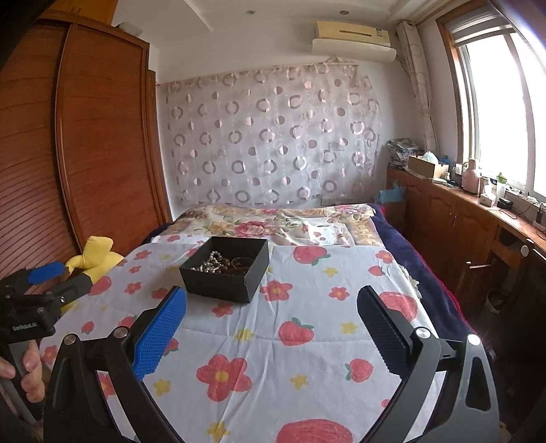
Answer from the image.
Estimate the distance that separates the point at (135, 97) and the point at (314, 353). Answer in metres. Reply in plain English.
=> Around 1.530 meters, point to point.
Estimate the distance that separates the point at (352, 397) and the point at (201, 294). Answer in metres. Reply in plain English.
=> Around 0.293 meters, point to point.
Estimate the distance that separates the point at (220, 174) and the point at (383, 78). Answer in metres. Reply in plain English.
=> Around 2.107 meters, point to point.
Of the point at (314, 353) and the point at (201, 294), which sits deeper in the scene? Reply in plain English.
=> It would be the point at (201, 294).
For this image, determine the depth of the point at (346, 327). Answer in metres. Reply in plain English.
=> About 0.264 meters.
